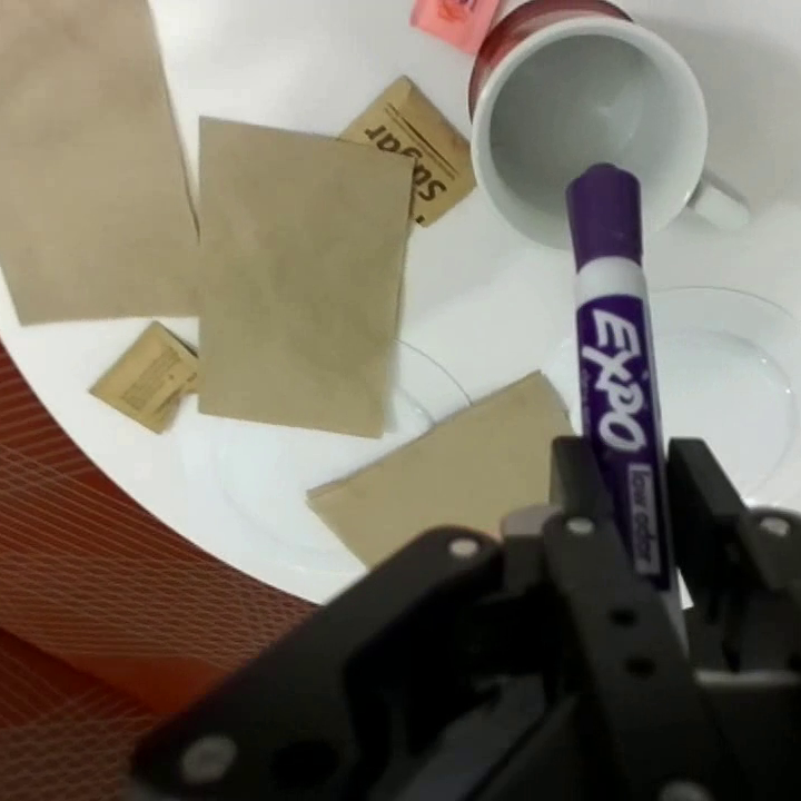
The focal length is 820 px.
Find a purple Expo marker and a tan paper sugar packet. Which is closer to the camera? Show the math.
Purple Expo marker: at (612, 333), depth: about 16.9 cm
Tan paper sugar packet: at (427, 157), depth: about 40.4 cm
Compare the depths: 16.9 < 40.4
Answer: purple Expo marker
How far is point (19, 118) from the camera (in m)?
0.393
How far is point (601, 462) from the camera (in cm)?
15.8
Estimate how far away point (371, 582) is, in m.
0.111
